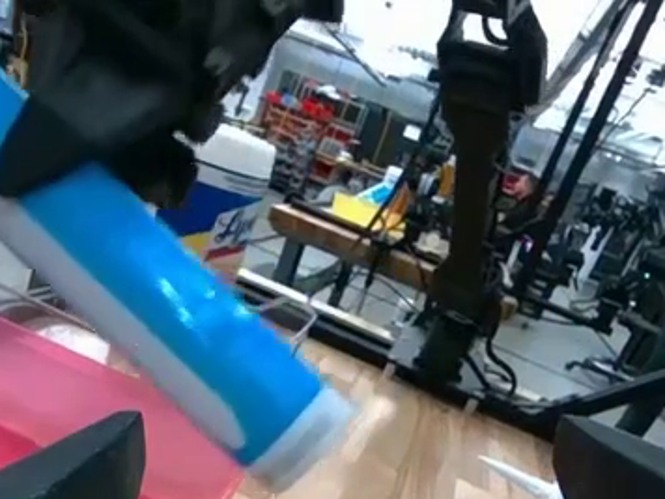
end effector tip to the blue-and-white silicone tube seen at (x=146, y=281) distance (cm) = 13
